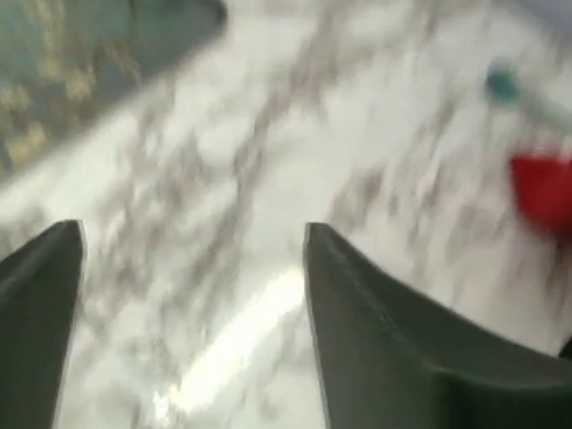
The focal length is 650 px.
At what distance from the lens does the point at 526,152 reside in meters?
0.665

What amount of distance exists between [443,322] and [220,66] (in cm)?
58.2

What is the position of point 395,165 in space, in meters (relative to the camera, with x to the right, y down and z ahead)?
(0.103, -0.047, 0.625)

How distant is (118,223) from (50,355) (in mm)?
435

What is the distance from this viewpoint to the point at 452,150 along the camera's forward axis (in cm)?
64.8

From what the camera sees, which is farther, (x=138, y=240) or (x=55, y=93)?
(x=55, y=93)

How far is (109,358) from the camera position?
483 mm

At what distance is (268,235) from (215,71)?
18.7cm

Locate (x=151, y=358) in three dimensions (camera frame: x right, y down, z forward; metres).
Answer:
(-0.102, 0.108, 0.490)

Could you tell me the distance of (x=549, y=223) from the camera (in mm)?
612

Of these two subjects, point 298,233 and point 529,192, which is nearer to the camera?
point 298,233

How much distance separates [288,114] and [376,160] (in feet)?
0.310

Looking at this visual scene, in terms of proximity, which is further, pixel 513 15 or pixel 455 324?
pixel 513 15

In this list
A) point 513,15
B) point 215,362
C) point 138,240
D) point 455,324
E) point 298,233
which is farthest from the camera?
point 513,15

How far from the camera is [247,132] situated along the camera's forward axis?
24.01 inches

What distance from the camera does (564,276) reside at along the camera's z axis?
23.67 inches

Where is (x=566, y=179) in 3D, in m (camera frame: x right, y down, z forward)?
(0.240, -0.032, 0.583)

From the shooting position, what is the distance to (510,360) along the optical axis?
0.076 metres

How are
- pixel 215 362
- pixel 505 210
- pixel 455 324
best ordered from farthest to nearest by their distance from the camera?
pixel 505 210 → pixel 215 362 → pixel 455 324

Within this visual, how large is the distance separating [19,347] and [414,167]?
0.560 meters

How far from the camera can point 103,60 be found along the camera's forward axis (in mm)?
612

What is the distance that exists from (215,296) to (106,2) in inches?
13.40

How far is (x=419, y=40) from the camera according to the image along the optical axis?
71.7 cm
